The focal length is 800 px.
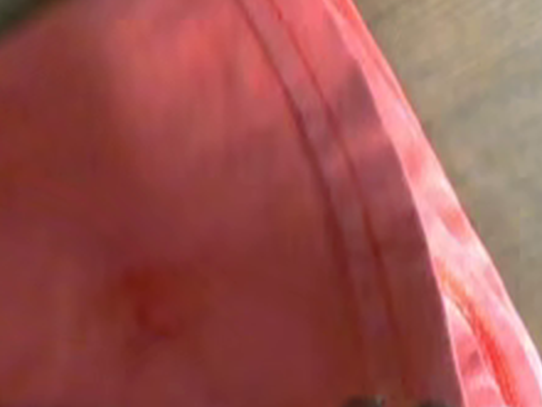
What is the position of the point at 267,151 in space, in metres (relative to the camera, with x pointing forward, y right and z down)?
(0.170, 0.000, -0.011)

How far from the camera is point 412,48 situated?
0.578ft

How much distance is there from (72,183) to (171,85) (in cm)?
3.6

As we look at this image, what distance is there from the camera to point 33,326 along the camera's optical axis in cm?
20.5

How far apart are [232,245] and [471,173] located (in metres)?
0.06

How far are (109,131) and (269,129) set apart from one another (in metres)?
0.04

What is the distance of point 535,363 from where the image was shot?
219 mm

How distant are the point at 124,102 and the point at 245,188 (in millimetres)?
32

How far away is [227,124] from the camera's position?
17.2 centimetres

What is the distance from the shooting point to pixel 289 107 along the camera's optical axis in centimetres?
16.5

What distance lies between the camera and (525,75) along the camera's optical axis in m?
0.17

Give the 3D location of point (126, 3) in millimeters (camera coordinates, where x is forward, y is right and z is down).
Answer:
(171, -29, -42)

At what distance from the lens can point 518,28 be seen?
0.17m

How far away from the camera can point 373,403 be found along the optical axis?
9.1cm

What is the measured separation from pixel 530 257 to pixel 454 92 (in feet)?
0.18

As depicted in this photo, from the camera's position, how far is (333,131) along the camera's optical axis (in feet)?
0.54

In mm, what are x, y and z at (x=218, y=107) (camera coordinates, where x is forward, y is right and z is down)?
(172, -11, -20)

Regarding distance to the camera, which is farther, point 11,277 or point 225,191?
point 11,277

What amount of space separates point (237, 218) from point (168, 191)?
1.7cm
